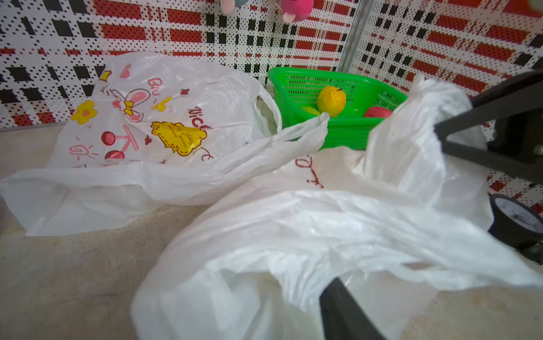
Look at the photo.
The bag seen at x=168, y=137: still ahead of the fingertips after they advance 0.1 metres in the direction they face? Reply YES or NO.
YES
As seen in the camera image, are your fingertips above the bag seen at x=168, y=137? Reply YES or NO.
NO
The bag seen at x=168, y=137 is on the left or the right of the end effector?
left
